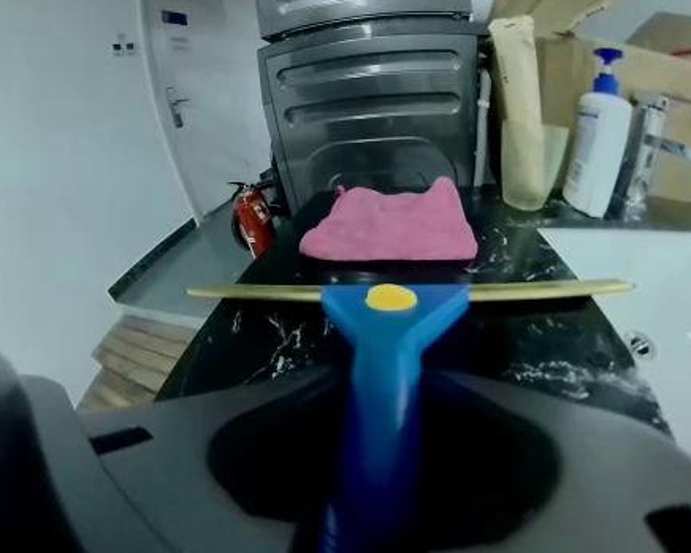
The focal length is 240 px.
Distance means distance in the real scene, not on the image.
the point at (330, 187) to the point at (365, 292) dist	53.1 cm
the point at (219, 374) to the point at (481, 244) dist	21.6 cm
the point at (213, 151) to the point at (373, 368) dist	254.7 cm
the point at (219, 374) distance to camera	13.2 cm
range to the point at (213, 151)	196.3 cm
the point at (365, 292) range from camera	13.0 cm
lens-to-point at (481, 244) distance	18.5 cm
